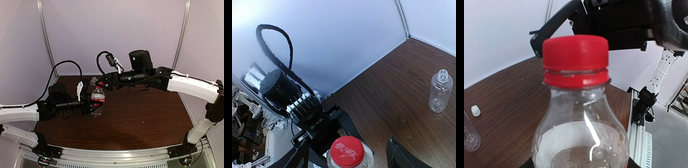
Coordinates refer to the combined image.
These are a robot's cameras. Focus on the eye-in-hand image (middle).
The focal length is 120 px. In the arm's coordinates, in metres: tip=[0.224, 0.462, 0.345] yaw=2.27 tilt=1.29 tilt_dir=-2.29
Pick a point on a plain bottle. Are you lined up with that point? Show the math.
Plain bottle: pixel (440, 91)
Where the gripper would land if lowered vertically: (347, 147)
Offset right in the image ~ 0.182 m
Offset up in the image ~ 0.137 m
Image right, in the arm's axes = (cos(yaw), sin(yaw)) = (cos(2.27), sin(2.27)) = (-0.644, 0.765)
Image up, in the arm's axes = (-sin(yaw), cos(yaw)) = (-0.765, -0.644)
Move = offset right * image right + offset up * image up = 0.182 * (-0.644, 0.765) + 0.137 * (-0.765, -0.644) = (-0.222, 0.051) m
Goal = tip + move = (0.224, 0.462) + (-0.222, 0.051) = (0.002, 0.513) m
Length of the move = sqrt((-0.222)**2 + 0.051**2) = 0.228 m
Lined up (within 0.02 m)? 0.228 >= 0.02, so no
